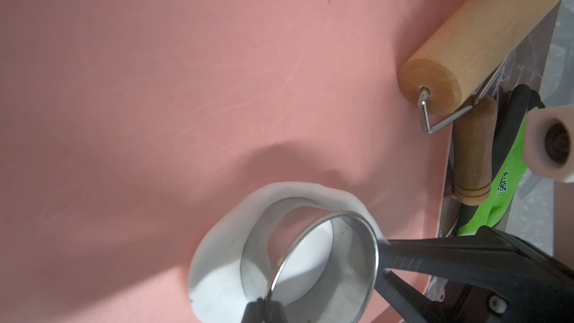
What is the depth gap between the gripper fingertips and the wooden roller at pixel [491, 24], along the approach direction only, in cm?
9.3
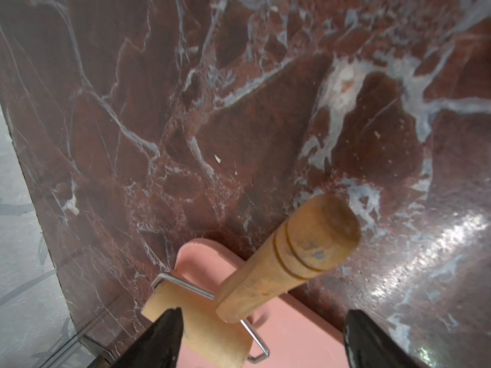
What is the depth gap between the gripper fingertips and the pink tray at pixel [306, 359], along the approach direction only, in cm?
5.2
